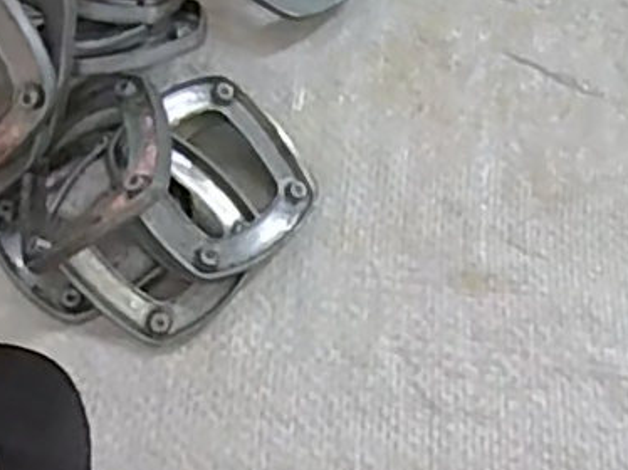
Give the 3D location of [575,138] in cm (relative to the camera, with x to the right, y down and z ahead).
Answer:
(9.2, -3.4, 35.0)

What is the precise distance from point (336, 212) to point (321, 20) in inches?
3.09

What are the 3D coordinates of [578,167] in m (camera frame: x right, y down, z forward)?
(0.091, -0.024, 0.345)

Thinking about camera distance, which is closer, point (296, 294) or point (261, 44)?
point (296, 294)

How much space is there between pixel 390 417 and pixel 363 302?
0.037 metres

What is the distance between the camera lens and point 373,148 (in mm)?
344

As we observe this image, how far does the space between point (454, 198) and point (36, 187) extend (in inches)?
5.43

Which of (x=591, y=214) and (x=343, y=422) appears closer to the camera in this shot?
(x=343, y=422)

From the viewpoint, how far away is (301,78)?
1.164 feet

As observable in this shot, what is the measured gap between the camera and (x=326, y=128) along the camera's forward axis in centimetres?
34.6

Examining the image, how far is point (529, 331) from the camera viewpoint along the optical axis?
1.061 ft

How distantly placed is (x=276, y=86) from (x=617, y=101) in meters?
0.123

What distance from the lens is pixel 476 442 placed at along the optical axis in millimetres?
309

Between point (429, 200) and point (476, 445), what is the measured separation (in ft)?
0.264

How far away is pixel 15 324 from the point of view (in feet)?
1.025

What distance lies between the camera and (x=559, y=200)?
0.341 metres

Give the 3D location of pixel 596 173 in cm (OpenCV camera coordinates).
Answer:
(9.7, -2.1, 34.5)

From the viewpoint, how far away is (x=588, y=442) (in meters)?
0.311

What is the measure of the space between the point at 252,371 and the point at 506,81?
0.140 metres

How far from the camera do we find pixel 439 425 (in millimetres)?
311
